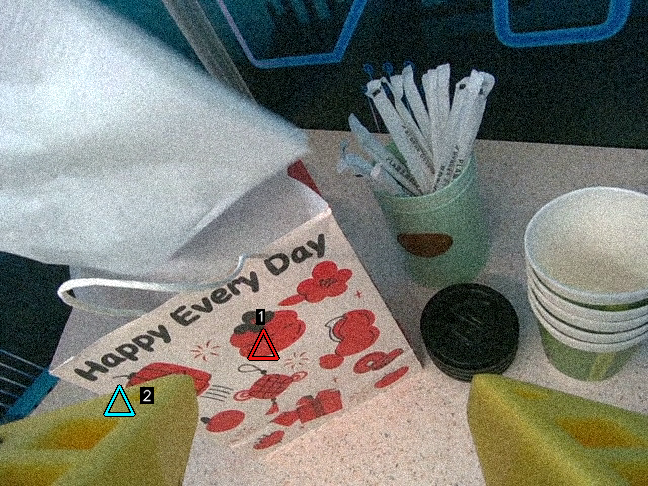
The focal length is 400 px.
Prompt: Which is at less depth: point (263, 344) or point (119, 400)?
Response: In the comparison between point (263, 344) and point (119, 400), the closer to the camera is point (119, 400).

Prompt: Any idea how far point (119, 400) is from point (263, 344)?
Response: The estimated distance from point (263, 344) to point (119, 400) is 0.234 m.

